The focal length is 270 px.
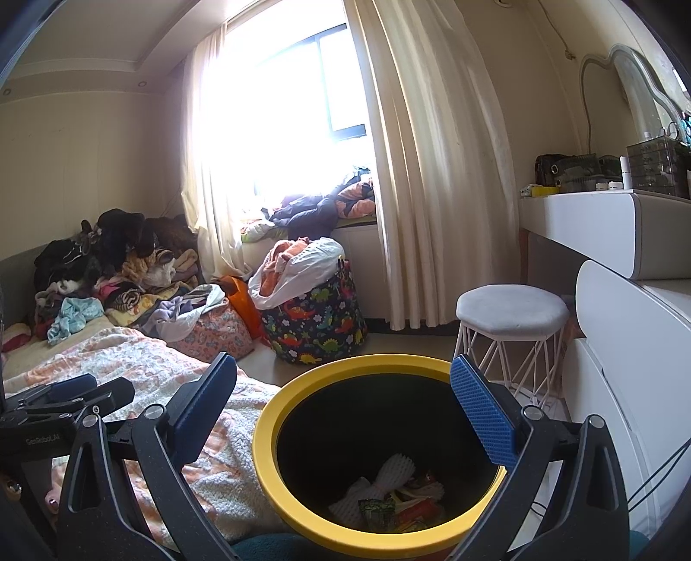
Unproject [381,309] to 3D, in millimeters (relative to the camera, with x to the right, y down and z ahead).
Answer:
(212, 146, 1469)

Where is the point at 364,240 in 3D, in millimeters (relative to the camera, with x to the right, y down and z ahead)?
(111, -231, 1416)

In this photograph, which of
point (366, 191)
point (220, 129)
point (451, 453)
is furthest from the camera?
point (220, 129)

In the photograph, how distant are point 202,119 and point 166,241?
95.6 centimetres

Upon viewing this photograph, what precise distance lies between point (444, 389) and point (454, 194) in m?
1.042

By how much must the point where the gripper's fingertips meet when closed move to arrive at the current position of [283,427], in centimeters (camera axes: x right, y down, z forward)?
(-6.6, 11.9, 12.1)

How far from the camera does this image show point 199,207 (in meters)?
1.785

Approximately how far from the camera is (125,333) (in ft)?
2.128

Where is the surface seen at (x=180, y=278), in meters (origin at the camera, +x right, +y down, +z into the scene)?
(-1.178, -0.035, 1.662)

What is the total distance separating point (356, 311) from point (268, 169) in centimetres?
172.5

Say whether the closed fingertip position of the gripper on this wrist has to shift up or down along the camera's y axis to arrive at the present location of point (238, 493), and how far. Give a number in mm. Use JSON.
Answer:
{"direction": "down", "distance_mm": 183}

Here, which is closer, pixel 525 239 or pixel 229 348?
pixel 525 239

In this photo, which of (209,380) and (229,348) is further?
(229,348)

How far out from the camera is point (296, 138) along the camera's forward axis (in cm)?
218.0

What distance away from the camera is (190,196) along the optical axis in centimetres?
180.4

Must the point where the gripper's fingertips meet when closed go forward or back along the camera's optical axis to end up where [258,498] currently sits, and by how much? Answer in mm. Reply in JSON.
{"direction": "forward", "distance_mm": 67}

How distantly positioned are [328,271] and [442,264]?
21.03 inches

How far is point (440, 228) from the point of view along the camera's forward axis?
3.766 ft

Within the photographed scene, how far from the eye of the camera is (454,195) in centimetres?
111.0

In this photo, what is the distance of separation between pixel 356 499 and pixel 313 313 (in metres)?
0.916

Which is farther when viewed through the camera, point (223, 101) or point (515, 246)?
point (223, 101)

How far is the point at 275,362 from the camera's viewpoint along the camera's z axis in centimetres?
140.7

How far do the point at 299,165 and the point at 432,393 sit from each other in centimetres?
232.5

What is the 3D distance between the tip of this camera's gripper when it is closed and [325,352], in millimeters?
1152

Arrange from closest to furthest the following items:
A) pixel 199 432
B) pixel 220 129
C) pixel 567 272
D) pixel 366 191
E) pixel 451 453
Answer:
pixel 199 432, pixel 451 453, pixel 567 272, pixel 366 191, pixel 220 129

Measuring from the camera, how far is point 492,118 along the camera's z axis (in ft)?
2.887

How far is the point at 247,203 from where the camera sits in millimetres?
2054
